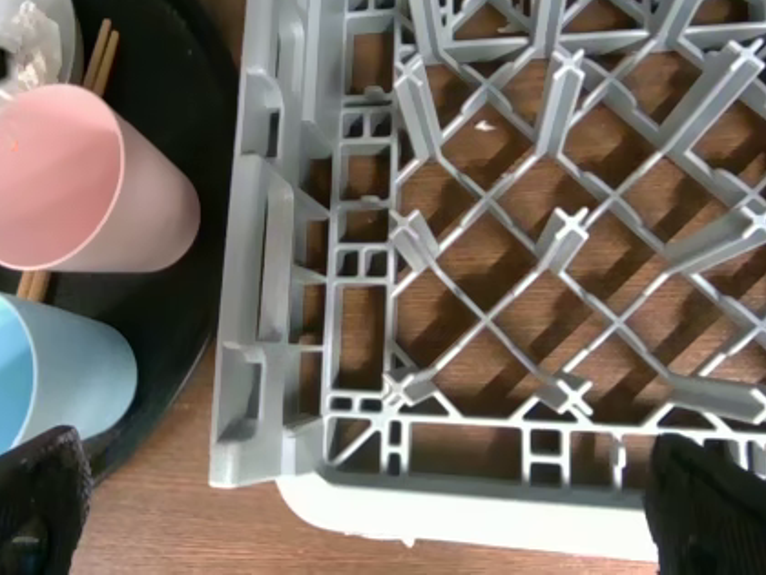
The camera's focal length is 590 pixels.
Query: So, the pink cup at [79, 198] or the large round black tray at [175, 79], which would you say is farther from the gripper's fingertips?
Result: the large round black tray
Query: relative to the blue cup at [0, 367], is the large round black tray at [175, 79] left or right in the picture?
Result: right
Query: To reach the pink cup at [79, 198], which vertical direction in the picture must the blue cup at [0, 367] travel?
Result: up
